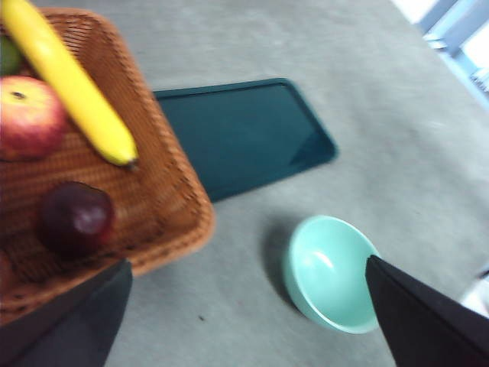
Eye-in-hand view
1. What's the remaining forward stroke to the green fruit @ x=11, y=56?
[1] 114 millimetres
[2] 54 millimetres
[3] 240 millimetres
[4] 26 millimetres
3
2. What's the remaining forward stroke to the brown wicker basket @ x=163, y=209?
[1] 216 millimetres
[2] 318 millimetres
1
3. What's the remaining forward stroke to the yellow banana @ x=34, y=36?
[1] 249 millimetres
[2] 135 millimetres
1
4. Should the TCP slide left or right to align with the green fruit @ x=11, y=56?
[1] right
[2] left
2
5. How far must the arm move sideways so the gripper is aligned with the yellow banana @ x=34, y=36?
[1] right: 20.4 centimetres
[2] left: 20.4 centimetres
2
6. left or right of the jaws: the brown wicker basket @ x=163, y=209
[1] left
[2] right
1
